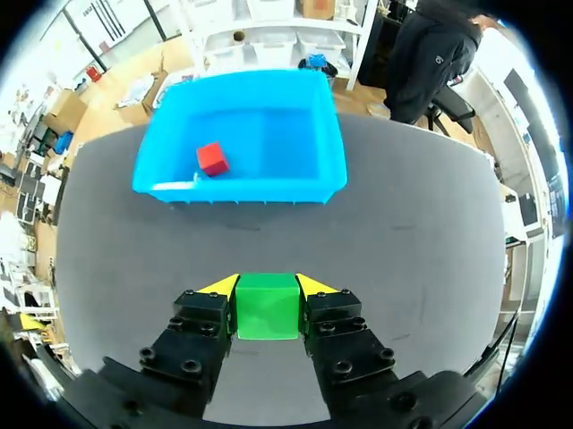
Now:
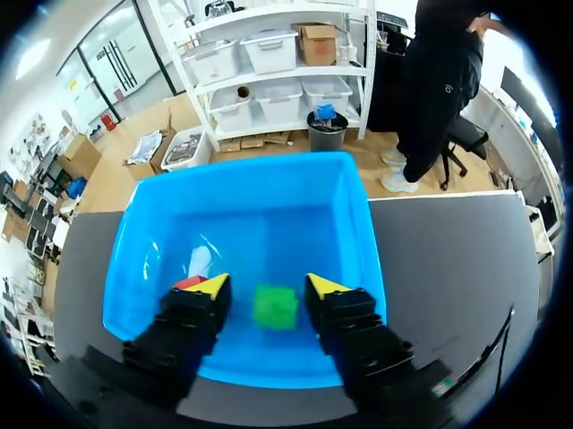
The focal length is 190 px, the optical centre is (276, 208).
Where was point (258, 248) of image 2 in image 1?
[255, 133]
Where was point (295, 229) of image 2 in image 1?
[282, 122]
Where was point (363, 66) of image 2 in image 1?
[359, 25]
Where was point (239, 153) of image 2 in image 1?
hidden
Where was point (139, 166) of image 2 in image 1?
[130, 108]
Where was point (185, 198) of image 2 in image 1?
[203, 102]
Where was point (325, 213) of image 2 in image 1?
[304, 114]
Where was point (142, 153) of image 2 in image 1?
[134, 95]
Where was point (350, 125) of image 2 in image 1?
[340, 75]
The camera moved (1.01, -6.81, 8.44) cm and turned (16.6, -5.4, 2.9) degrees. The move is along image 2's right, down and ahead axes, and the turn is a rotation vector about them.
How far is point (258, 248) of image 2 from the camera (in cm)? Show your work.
In image 1: (255, 133)
Lens distortion: too large to triangulate
Depth ≈ 18.5 cm
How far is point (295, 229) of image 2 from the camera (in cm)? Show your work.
In image 1: (282, 122)
Lens distortion: too large to triangulate
Depth ≈ 18.9 cm
